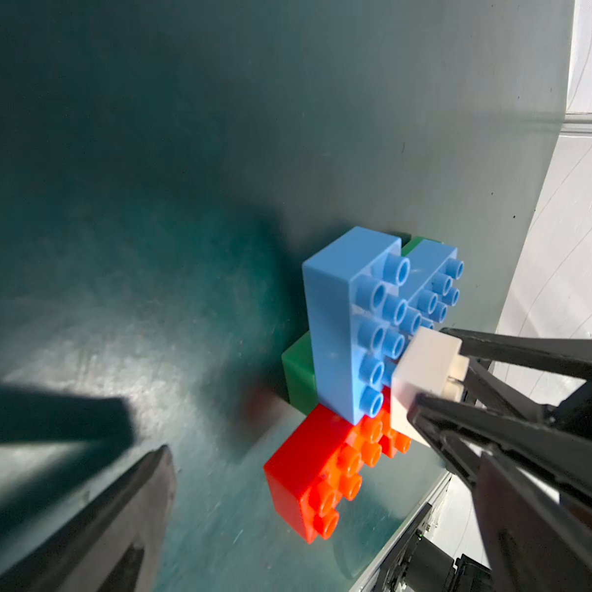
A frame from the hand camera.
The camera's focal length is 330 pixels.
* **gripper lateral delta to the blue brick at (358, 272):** Right: 10 millimeters.
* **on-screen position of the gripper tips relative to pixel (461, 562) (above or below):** Above.
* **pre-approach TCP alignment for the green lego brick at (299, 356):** Left: 12 millimeters; up: 1 millimeter.
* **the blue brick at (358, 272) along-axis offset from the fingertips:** 32 millimeters.
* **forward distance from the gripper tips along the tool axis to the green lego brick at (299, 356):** 50 millimeters.
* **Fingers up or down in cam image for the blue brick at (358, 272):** Up.
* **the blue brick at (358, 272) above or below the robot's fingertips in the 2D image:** Above.
